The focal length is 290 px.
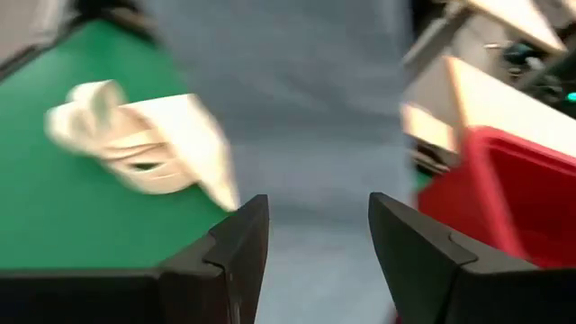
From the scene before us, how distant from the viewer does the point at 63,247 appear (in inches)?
12.10

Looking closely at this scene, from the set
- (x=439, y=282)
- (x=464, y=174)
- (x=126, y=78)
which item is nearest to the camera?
(x=439, y=282)

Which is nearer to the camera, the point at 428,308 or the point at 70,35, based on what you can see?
the point at 428,308

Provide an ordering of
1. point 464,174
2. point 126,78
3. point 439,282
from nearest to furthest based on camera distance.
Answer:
point 439,282
point 464,174
point 126,78

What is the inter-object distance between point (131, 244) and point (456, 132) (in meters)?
0.704

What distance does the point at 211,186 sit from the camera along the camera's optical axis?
37.2 cm

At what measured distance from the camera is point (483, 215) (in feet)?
0.938

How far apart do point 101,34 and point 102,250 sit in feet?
1.197

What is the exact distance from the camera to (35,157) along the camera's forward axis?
34.2 centimetres

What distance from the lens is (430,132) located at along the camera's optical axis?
645 mm

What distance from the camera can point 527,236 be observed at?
433 mm

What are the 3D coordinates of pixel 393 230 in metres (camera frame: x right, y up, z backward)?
(0.030, -0.019, -0.083)

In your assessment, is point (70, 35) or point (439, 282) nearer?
point (439, 282)

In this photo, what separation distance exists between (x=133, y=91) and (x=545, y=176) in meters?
0.564

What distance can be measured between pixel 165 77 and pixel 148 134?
145 millimetres

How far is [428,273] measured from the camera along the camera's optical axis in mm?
66

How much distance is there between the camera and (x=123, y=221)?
33.9 centimetres

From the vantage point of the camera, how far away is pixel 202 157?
1.265ft

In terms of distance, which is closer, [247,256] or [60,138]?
[247,256]

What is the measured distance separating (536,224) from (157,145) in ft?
1.758

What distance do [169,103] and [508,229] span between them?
0.426 meters

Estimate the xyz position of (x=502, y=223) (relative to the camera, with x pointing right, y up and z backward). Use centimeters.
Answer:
(19.6, -5.6, -26.4)

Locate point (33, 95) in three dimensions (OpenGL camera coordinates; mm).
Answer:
(-337, 88, -379)
